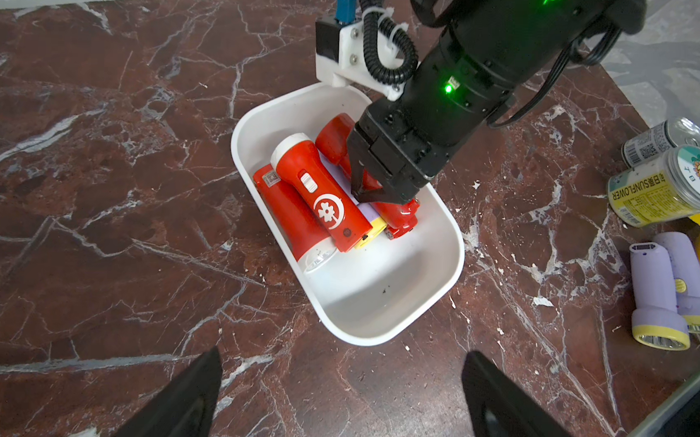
Of the pair the point at (590, 282) and the point at (100, 125), the one farther out is the point at (590, 282).
Ranking the point at (30, 339) and the point at (578, 322) by depth, the farther comes out as the point at (578, 322).
The depth at the point at (412, 408) is 291 millimetres.
The camera is separated from the point at (95, 36) by 332 millimetres.
In camera coordinates, the point at (233, 124) has a depth of 339 millimetres.
Measured in 3D, the distance from the point at (578, 322) to the point at (100, 125) is 612 millimetres.
The distance of the point at (412, 408) from the point at (95, 36) is about 554 millimetres.
